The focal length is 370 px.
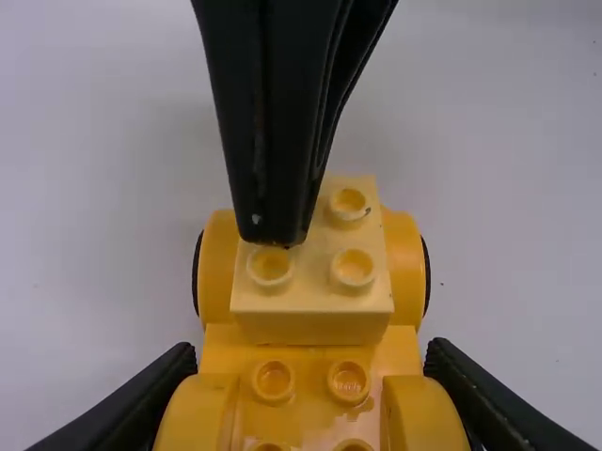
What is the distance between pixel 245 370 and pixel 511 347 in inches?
3.09

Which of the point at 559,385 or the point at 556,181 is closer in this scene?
the point at 559,385

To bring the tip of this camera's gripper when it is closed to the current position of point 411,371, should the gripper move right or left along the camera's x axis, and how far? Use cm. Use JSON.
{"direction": "right", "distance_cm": 2.3}

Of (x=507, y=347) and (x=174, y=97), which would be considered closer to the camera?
(x=507, y=347)

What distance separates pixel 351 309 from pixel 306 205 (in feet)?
0.072

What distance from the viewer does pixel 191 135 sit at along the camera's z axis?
16.4cm

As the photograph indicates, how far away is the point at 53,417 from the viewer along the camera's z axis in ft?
0.304

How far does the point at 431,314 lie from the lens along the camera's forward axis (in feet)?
0.375

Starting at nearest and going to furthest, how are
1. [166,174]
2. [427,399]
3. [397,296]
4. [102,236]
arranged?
1. [427,399]
2. [397,296]
3. [102,236]
4. [166,174]

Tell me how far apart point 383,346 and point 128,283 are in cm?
8.2

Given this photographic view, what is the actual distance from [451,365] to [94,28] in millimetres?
269

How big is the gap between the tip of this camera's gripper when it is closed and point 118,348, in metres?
0.056

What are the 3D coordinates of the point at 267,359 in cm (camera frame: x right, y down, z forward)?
(-0.9, 2.8, 8.0)

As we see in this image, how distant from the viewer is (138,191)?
0.466ft

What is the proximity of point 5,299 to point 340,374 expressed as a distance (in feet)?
0.348

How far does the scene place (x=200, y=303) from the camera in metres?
0.090

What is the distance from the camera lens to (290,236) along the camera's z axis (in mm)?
71

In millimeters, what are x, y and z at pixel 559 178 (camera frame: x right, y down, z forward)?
(107, -22, 155)

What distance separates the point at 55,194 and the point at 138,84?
0.079 meters

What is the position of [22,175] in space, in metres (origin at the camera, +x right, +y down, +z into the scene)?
(-0.115, -0.022, 0.146)

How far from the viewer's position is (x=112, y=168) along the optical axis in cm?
14.9

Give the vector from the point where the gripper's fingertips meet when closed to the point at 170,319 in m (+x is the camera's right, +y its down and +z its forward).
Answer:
(-0.042, -0.007, 0.015)

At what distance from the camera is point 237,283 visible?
2.89 inches

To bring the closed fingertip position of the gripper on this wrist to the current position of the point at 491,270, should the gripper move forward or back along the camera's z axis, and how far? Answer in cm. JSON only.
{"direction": "forward", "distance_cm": 3.0}

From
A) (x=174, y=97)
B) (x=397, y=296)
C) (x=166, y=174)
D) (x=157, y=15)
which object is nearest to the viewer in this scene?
(x=397, y=296)

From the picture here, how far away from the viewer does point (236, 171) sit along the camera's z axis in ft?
0.211

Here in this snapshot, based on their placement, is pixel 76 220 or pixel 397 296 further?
pixel 76 220
